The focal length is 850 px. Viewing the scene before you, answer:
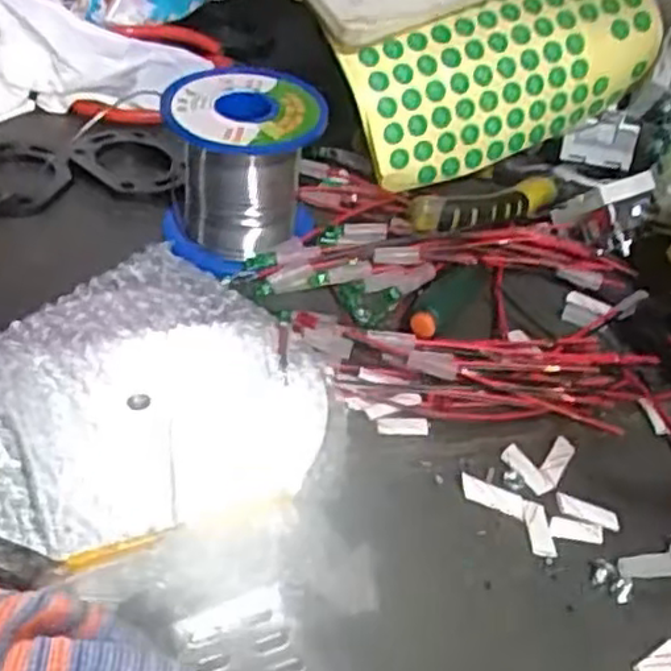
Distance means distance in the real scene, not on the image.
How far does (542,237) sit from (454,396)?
10.5 centimetres

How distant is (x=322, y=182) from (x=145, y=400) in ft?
0.60

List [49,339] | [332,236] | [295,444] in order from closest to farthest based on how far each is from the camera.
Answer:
1. [295,444]
2. [49,339]
3. [332,236]

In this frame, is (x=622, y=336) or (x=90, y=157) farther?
(x=90, y=157)

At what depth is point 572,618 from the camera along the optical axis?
256mm

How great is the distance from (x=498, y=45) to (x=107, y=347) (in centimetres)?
24.1

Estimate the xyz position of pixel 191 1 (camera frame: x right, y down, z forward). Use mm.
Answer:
(-88, -203, 518)

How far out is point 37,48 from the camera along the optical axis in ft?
1.45

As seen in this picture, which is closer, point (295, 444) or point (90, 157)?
point (295, 444)

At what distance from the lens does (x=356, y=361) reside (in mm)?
319

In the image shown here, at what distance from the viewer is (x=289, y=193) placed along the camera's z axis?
351 mm

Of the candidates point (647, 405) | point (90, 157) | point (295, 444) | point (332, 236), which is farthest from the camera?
point (90, 157)

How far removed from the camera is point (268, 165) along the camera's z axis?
0.34 meters

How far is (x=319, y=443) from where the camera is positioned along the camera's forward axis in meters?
0.26

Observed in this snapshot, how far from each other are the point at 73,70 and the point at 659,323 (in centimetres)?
31.1

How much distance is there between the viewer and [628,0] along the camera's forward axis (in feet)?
1.36

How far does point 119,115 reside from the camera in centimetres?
43.9

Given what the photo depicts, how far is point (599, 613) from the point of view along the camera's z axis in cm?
25.8

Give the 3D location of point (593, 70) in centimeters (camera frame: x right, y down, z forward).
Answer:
(12.6, -12.9, 41.7)

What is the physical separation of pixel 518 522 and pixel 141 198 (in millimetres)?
224

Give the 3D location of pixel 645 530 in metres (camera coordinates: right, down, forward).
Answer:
(0.101, 0.063, 0.279)

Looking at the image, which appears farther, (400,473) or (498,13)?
(498,13)

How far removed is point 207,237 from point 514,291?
0.434 ft
